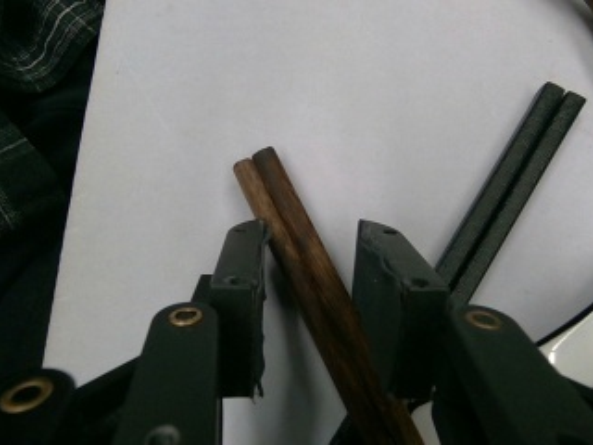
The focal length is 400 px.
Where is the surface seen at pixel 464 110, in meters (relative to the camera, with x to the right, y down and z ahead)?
(0.052, -0.035, 0.128)

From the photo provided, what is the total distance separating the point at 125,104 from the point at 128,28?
30 mm

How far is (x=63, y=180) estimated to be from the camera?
0.202m

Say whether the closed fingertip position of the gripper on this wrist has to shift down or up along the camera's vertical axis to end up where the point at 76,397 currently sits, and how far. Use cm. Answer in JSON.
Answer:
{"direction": "down", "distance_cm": 1.7}

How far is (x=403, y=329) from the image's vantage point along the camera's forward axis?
6.9cm

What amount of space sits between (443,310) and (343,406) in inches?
1.62

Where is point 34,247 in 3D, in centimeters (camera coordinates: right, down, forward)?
(-12.7, 1.2, 18.7)

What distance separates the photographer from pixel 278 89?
5.00 inches

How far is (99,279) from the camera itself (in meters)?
0.105

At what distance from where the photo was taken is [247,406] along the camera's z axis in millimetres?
97

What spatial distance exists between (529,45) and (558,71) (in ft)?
0.042

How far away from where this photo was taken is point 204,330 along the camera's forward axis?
61 millimetres

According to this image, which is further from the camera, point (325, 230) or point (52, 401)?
point (325, 230)

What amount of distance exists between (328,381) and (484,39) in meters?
0.119

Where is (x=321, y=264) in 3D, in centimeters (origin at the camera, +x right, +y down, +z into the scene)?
(0.5, 0.9, 9.0)

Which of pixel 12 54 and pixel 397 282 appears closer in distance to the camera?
pixel 397 282

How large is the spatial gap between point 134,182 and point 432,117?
0.092 meters

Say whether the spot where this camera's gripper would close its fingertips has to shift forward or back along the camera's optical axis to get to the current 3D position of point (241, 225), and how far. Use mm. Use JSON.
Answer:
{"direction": "back", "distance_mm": 21}

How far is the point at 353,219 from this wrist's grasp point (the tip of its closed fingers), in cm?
1.6

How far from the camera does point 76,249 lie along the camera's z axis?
10.7 centimetres

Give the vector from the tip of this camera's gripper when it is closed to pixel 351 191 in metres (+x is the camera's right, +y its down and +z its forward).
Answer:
(0.014, -0.015, 0.004)

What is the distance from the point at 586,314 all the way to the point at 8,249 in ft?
0.723

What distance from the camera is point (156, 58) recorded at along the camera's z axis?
129 millimetres

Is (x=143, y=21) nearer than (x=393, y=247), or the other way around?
(x=393, y=247)

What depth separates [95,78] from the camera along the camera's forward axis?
126 millimetres

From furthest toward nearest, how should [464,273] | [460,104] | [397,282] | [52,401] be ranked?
1. [460,104]
2. [464,273]
3. [397,282]
4. [52,401]

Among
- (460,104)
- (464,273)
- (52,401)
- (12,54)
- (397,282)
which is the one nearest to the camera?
(52,401)
